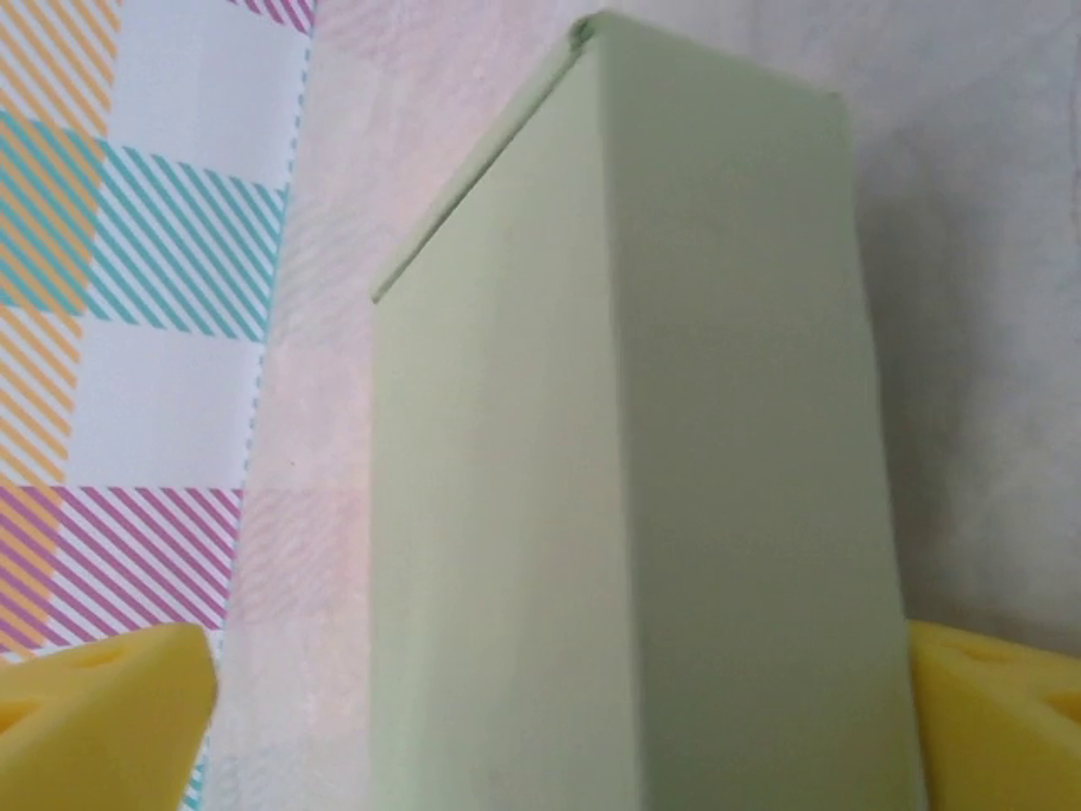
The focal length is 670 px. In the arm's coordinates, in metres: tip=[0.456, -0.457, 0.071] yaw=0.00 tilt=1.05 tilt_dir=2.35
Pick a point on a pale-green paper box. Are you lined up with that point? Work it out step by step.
Pale-green paper box: at (627, 438)
Going straight down, the gripper lands at: (536, 658)
Error right in the picture ≈ 0.029 m
Error up in the picture ≈ 0.026 m
Picture right, in the arm's axes = (cos(yaw), sin(yaw)) = (cos(0.00), sin(0.00)) = (1.000, 0.000)
Picture up, in the arm's axes = (-sin(yaw), cos(yaw)) = (0.000, 1.000)
Move = error right × picture right + error up × picture up = 0.029 × (1.000, 0.000) + 0.026 × (0.000, 1.000) = (0.029, 0.026) m
Goal = tip + move = (0.456, -0.457) + (0.029, 0.026) = (0.485, -0.431) m
Length of the move = √(0.029² + 0.026²) = 0.039 m
Lined up (within 0.02 m)? 0.039 ≥ 0.02, so no
